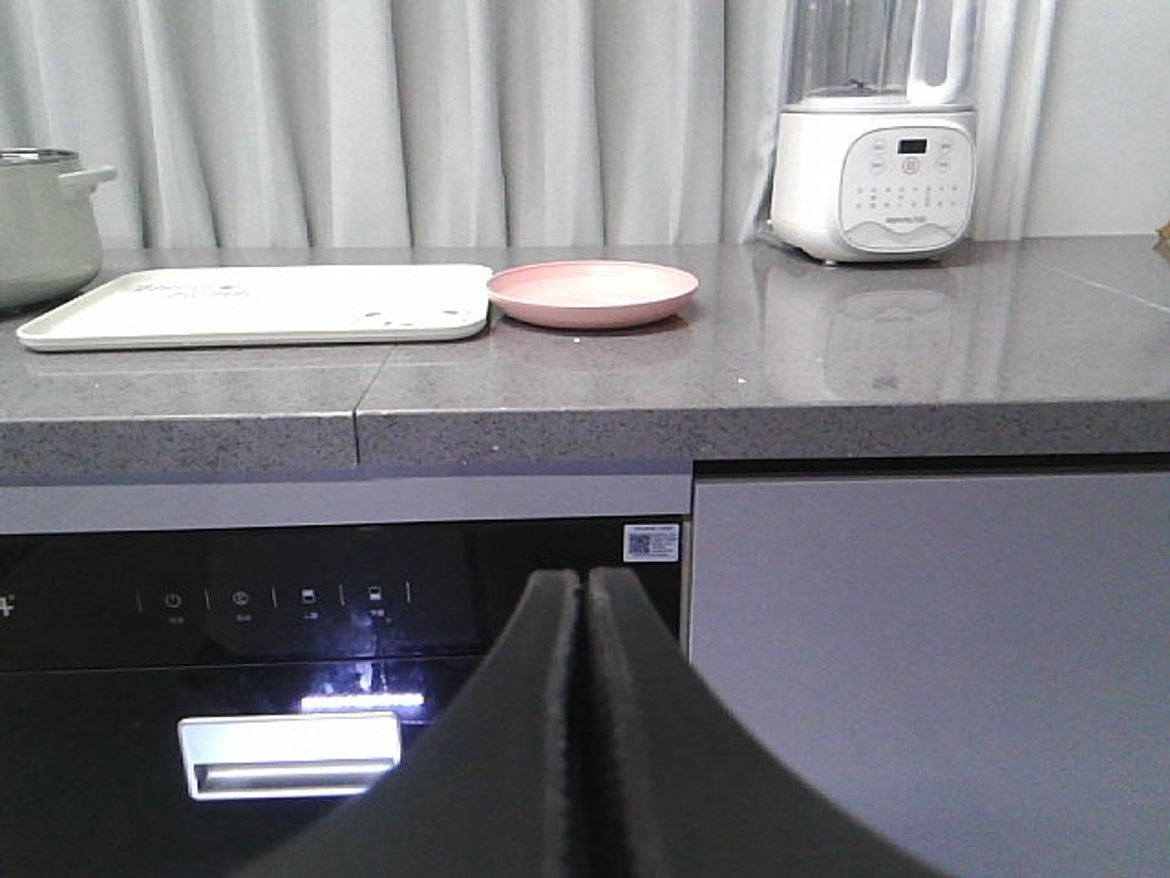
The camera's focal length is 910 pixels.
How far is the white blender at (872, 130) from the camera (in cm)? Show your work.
True size ~ 21.7 cm
Edge pixels: (778, 130), (972, 132)
Size in the image = sqrt((972 - 778)**2 + (132 - 130)**2) = 194 px
Depth = focal length * true size / size in the image = 910 * 21.7 / 194 = 101.8 cm
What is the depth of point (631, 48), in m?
1.181
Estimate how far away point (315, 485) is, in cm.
62.4
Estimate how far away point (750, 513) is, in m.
0.662
